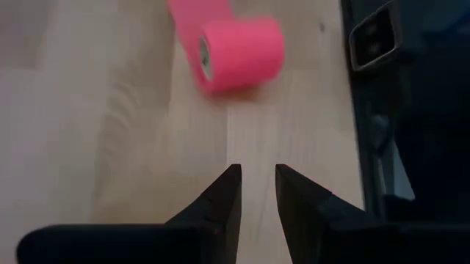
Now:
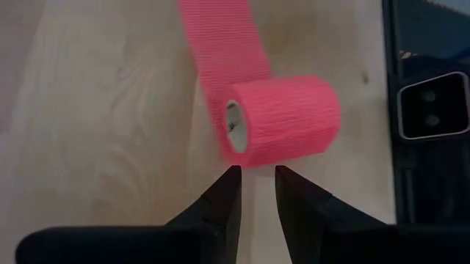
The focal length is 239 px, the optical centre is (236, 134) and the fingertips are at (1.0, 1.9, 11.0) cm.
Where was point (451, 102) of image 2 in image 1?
[384, 29]
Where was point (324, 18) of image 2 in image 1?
out of view
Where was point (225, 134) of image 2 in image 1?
[198, 67]
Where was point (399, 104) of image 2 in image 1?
[351, 43]
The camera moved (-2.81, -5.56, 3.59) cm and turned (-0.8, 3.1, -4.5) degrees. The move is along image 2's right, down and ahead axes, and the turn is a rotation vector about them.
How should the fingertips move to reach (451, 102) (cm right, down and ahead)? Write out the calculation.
Same point in image 1: (384, 29)
Lens distortion: small
With the camera's turn undone = (384, 29) rotated by (0.8, -3.1, 4.5) degrees = (375, 40)
Shift in x = 375 - 451 = -76 px
Pixels from centre = 375 - 236 = 139 px
Depth = (focal length × move right - pixels from centre × move ahead) / shift = (239 × (-2.81) - 139 × 3.59) / (-76) = (-671.59 - 499.01) / (-76) = -1170.6 / (-76) = 15.4 cm
Right of the camera ≈ 14.0 cm
Down from the camera ≈ -2.1 cm
Offset = (right, down, depth) - fingertips = (14.0, -2.1, 15.4) - (1.0, 1.9, 11.0) = (13.0, -4.0, 4.4) cm
Between the fingers? no
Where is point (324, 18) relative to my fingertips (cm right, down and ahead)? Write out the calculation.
Same point in image 1: out of view, so can't triangulate
Estimated depth ≈ 19.4 cm
Right of the camera ≈ 7.3 cm
Down from the camera ≈ -9.5 cm
Offset = (right, down, depth) - fingertips = (7.3, -9.5, 19.4) - (1.0, 1.9, 11.0) = (6.3, -11.4, 8.4) cm
Between the fingers? no
